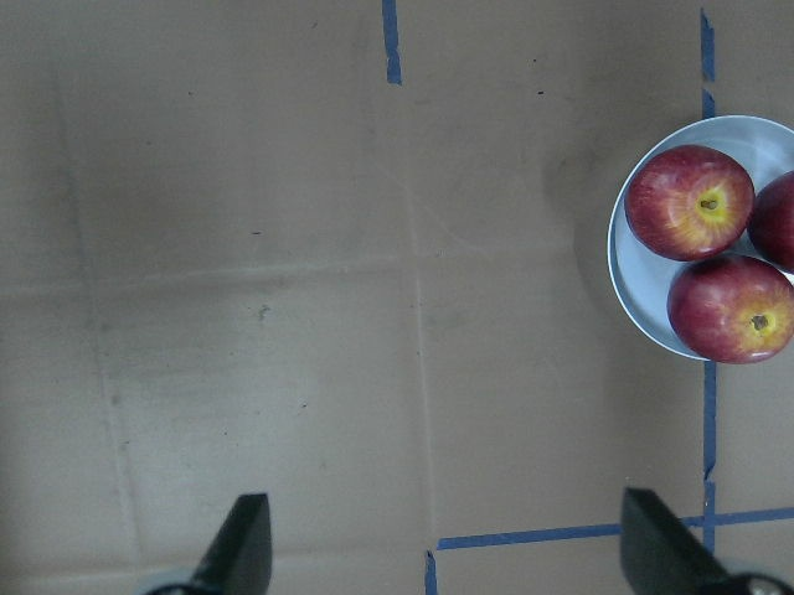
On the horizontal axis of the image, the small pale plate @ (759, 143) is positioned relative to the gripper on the right.
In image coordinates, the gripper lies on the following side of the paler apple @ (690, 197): left.
